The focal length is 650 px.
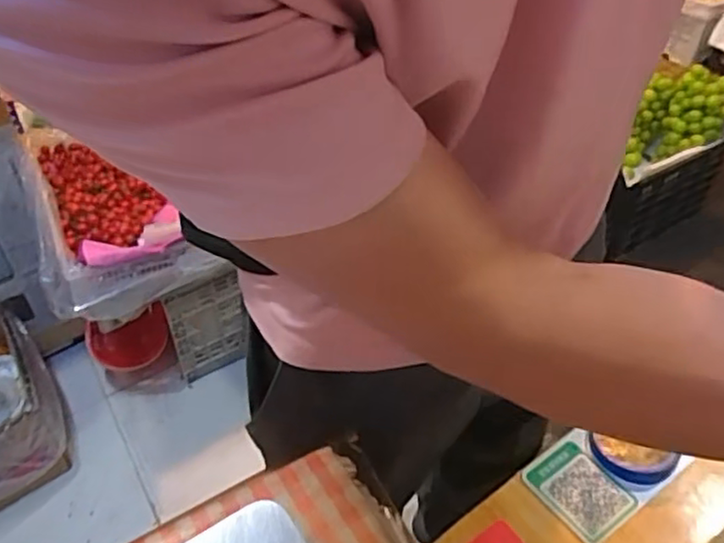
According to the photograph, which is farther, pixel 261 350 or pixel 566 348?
pixel 261 350

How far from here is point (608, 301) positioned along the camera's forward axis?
1.003 feet

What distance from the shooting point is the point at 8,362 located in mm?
1410

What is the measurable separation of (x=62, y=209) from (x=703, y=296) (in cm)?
113.8

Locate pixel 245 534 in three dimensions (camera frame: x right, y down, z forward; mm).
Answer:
(-80, 177, 446)

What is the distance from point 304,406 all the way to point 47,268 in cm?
81.9

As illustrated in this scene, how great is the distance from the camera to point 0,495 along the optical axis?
4.306 feet

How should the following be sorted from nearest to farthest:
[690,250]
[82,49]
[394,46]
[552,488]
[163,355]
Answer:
[82,49]
[394,46]
[552,488]
[163,355]
[690,250]

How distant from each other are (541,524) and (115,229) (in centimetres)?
87.0

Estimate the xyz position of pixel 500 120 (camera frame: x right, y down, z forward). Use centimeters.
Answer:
(6.5, -7.3, 31.4)

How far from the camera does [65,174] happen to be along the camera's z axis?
1317 millimetres

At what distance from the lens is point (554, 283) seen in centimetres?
30.4

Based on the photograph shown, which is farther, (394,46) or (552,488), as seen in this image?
(552,488)

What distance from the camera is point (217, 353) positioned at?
4.921ft

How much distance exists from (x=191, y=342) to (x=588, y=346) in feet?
4.061

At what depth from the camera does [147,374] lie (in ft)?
5.034

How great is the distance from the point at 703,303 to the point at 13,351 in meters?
1.393

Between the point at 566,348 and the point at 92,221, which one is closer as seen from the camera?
the point at 566,348

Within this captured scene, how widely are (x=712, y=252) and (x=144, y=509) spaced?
4.887 ft

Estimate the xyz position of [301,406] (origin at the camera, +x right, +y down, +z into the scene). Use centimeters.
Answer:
(-4.9, 10.4, 51.5)

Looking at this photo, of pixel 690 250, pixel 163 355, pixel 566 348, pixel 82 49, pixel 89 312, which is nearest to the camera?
pixel 82 49

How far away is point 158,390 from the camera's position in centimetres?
148.2

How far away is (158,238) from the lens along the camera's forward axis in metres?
1.060
